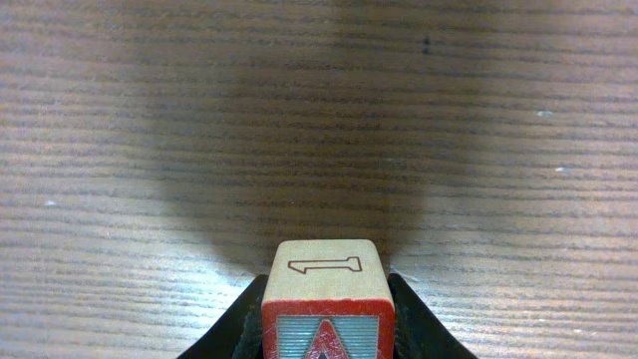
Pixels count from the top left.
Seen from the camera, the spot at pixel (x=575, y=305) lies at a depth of 10.6 cm.
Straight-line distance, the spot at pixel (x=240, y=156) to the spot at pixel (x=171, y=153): 2.0 cm.
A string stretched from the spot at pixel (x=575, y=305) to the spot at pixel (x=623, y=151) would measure 5.2 cm.
